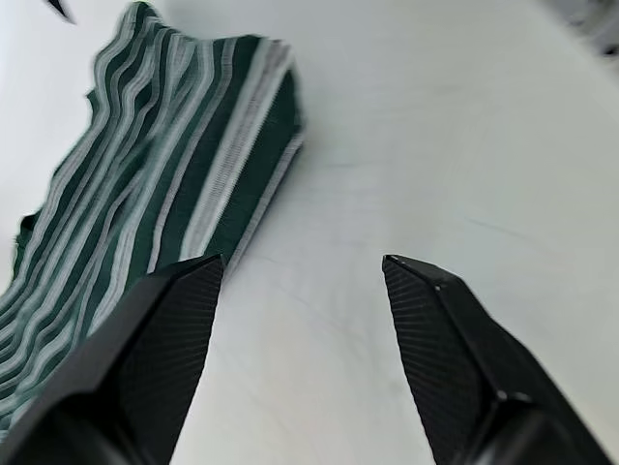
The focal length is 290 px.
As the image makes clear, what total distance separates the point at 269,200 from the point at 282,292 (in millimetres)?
54

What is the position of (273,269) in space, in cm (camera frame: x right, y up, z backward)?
(-2.2, -1.2, -16.3)

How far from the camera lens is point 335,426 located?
12.9 cm

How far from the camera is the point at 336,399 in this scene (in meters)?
0.132

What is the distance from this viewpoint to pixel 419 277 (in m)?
0.073

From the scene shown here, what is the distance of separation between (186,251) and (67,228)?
170 millimetres

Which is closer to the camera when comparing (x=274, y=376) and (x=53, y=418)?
(x=53, y=418)

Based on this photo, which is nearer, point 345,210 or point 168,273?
point 168,273

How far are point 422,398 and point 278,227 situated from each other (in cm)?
11.5

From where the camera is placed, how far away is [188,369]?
75mm

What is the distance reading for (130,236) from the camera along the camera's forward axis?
18.0cm

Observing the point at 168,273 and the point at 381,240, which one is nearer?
the point at 168,273

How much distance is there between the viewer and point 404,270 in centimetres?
8.3

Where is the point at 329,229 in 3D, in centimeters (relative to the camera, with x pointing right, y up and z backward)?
(0.9, 1.0, -15.2)

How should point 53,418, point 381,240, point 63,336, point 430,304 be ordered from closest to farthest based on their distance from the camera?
1. point 53,418
2. point 430,304
3. point 381,240
4. point 63,336

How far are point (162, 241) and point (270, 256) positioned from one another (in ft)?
0.215

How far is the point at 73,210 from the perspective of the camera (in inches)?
10.21

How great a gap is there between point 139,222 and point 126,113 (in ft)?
0.465

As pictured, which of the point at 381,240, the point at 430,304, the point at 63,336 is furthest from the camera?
the point at 63,336

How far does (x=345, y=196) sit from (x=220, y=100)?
3.47 inches

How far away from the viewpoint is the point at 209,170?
16.4cm

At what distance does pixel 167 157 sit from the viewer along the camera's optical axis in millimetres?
172

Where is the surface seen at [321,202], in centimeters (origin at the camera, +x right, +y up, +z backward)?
(0.5, 2.4, -15.7)
